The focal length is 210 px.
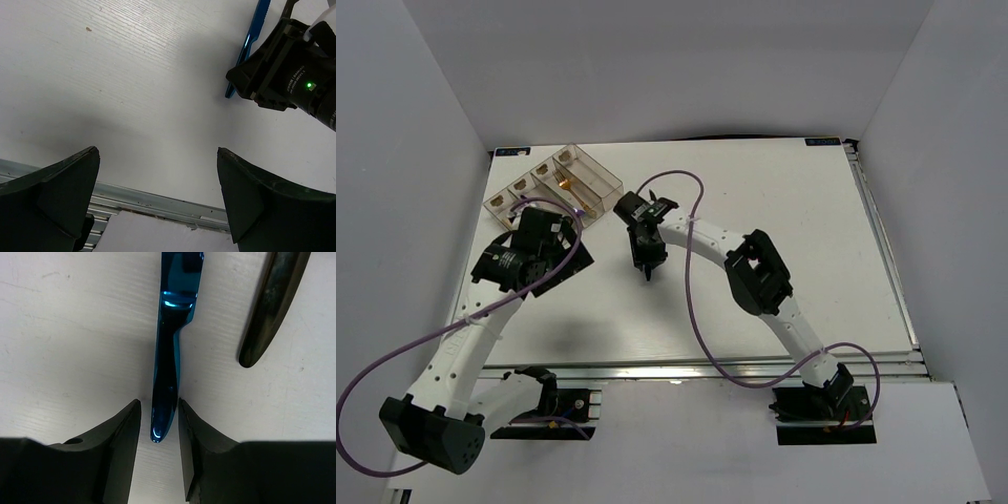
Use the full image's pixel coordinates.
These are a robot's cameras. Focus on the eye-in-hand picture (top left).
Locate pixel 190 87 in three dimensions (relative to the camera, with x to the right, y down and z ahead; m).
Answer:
(0.035, -0.060, 0.334)

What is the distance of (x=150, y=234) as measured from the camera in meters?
0.396

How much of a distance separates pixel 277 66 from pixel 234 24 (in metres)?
0.125

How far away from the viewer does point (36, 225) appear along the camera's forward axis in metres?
0.077

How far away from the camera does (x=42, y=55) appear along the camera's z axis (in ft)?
0.866

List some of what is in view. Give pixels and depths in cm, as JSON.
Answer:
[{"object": "metal rail", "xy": [158, 204], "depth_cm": 39.2}, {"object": "blue knife", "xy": [251, 42], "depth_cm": 33.6}]

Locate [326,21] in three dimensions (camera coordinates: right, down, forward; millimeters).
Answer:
(159, -105, 214)

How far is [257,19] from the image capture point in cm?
32.7

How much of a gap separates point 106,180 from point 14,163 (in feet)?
0.435

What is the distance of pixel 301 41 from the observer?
0.226 meters

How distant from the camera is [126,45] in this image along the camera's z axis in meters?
0.289

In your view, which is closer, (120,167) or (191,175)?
(120,167)

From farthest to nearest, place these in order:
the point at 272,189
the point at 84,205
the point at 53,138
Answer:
1. the point at 53,138
2. the point at 84,205
3. the point at 272,189

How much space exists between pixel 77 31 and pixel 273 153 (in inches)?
15.92

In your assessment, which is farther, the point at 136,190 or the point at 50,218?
the point at 136,190

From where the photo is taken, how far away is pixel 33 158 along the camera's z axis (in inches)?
11.72

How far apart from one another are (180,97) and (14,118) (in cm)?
23.3

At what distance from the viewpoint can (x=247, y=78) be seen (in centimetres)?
29.5
